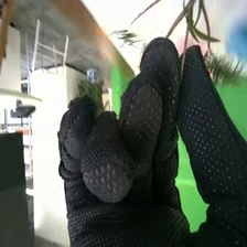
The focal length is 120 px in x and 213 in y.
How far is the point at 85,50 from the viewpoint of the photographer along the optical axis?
2.04 m

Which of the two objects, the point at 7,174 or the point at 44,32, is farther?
the point at 44,32

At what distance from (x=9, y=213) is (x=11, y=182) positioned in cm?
7.8

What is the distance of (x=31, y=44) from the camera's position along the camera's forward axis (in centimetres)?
195.9

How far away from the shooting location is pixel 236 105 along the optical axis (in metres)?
1.02

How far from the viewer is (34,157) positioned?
2817mm

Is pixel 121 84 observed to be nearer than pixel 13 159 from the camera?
No

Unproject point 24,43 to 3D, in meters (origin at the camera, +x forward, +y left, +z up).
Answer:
(1.938, 1.569, 0.700)

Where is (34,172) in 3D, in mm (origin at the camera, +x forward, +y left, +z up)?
(2826, 2060, -642)

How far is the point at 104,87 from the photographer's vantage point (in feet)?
10.32

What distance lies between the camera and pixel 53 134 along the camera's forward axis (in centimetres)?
272.9

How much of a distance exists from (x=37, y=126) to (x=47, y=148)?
36.8 centimetres

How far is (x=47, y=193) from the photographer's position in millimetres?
2772

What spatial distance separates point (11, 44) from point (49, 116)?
1142 mm

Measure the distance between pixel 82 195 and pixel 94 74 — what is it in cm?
296.1

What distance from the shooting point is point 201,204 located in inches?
44.41

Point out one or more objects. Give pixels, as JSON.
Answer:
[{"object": "thin-leaved stem", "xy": [191, 21]}]

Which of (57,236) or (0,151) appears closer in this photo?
(0,151)
